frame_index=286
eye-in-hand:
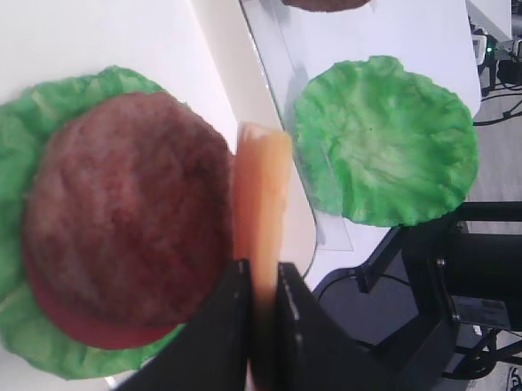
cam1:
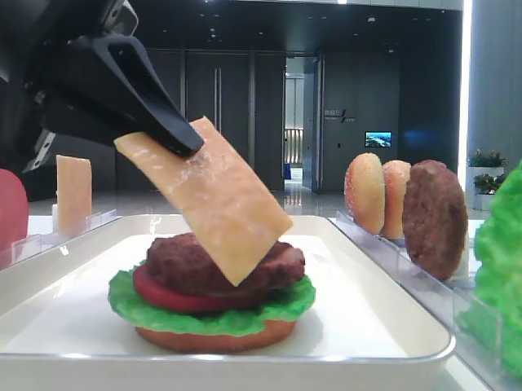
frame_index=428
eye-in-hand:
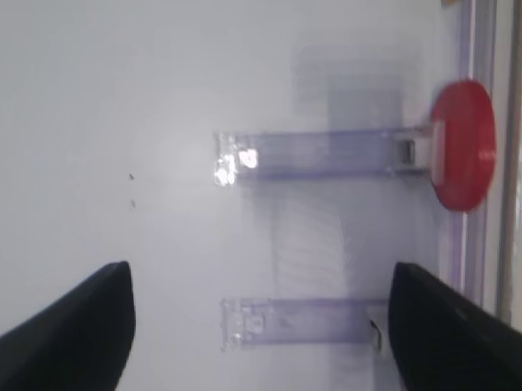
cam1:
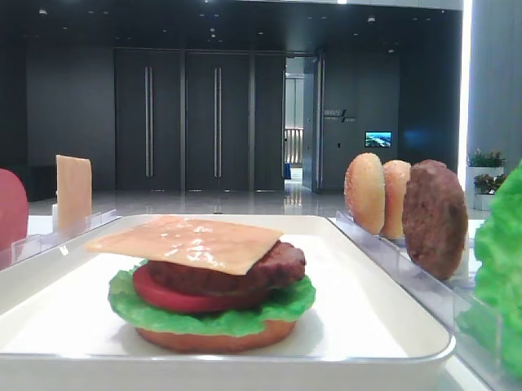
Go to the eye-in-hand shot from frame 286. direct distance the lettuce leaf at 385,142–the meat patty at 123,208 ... 18 centimeters
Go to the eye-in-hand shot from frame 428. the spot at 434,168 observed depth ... 27 centimeters
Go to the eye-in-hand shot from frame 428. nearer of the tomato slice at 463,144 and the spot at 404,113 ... the tomato slice at 463,144
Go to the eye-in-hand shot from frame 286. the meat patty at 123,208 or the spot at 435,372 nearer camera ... the meat patty at 123,208
